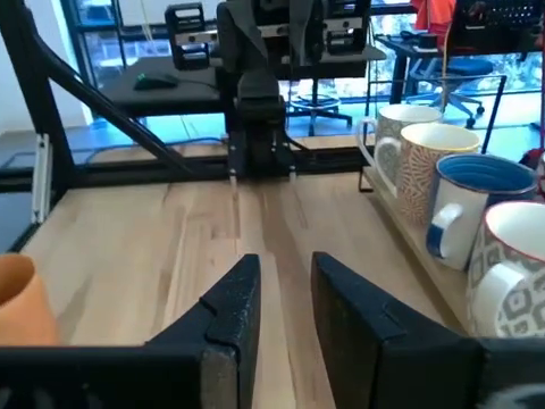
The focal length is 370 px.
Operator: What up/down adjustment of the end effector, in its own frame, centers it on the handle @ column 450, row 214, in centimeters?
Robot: 6.8 centimeters down
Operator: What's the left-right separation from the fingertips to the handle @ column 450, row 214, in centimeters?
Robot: 16.9 centimeters right
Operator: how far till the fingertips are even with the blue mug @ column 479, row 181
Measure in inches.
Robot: approximately 9.6 inches
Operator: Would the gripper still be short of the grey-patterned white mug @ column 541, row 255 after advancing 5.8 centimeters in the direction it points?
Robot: yep
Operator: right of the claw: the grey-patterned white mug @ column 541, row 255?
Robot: yep
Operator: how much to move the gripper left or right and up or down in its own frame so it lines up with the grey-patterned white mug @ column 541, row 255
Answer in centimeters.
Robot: 19.1 centimeters right / 6.6 centimeters down
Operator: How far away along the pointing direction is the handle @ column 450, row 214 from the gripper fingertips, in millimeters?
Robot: approximately 212 millimeters
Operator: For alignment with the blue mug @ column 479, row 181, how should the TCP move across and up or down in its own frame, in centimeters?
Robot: 21.1 centimeters right / 4.7 centimeters down
